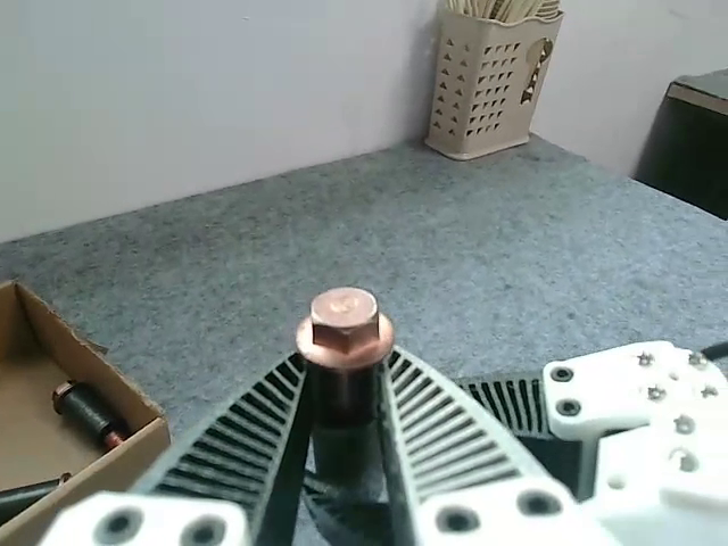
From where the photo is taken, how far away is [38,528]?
0.199 meters

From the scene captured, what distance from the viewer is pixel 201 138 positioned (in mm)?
490

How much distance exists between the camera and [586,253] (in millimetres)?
497

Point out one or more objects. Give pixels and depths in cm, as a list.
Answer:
- bolt (345, 323): 10.4 cm
- dark sleeve (342, 414): 11.5 cm
- beige perforated holder (493, 74): 60.8 cm
- pale wall (172, 91): 45.1 cm

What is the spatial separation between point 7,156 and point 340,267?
0.889 ft

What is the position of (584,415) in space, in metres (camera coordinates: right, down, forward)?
(0.051, 0.033, 0.119)

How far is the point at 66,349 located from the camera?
297 millimetres

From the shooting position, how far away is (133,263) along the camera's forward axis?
41.4 centimetres

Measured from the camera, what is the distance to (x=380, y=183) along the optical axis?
0.574m

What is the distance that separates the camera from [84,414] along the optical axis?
0.277m

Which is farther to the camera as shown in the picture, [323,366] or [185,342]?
[185,342]

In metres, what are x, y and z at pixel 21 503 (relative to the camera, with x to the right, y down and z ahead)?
(-0.159, 0.107, 0.236)

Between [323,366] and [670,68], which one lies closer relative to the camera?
[323,366]

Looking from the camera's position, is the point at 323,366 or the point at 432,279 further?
the point at 432,279

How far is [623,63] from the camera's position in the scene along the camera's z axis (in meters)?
0.905

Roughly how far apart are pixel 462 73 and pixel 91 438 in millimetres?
528

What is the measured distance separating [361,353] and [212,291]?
1.021ft

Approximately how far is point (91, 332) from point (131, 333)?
2.6 centimetres
